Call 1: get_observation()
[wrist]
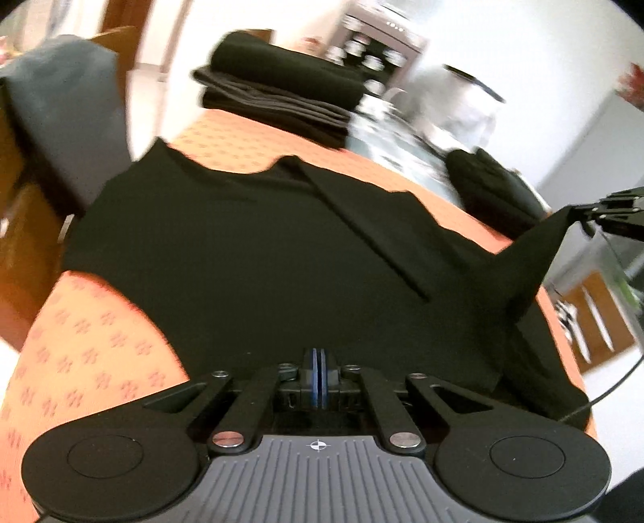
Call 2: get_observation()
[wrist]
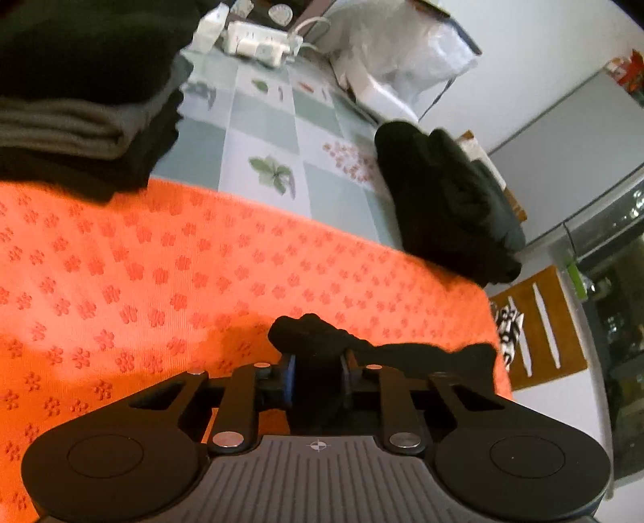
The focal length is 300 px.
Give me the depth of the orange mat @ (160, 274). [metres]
0.181
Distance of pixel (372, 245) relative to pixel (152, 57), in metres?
0.290
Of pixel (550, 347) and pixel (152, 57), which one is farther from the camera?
pixel (550, 347)
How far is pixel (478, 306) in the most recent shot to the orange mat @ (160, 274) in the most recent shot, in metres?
0.482
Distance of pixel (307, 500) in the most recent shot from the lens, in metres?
0.042
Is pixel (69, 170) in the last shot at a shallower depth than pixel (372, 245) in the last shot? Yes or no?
Yes
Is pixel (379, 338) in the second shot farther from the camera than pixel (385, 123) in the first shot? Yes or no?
No
